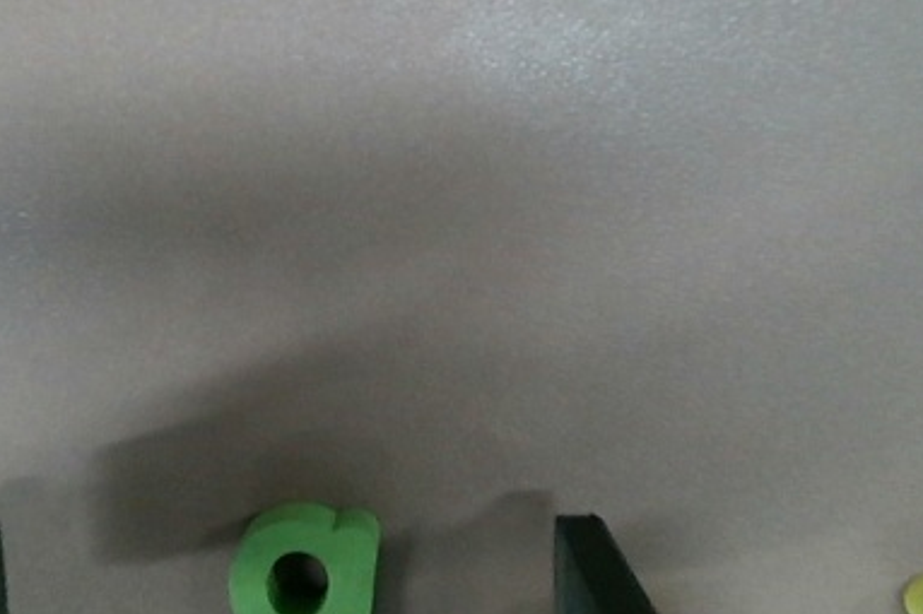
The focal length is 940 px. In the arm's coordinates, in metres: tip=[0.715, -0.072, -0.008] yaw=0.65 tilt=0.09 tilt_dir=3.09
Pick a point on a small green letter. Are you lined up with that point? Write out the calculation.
Small green letter: pixel (302, 574)
Going straight down, the gripper lands at: (281, 533)
Gap right in the image ≈ 0.003 m
Gap up in the image ≈ -0.007 m
Image right, in the arm's axes = (cos(yaw), sin(yaw)) = (cos(0.65), sin(0.65)) = (0.796, 0.605)
Image up, in the arm's axes = (-sin(yaw), cos(yaw)) = (-0.605, 0.796)
Move = gap right * image right + gap up * image up = 0.003 * (0.796, 0.605) + (-0.007) * (-0.605, 0.796) = (0.007, -0.004) m
New position = tip + move = (0.715, -0.072) + (0.007, -0.004) = (0.722, -0.076) m
Distance to move = sqrt(0.007^2 + (-0.004)^2) = 0.008 m
Lined up (within 0.02 m)? 0.008 < 0.02, so yes
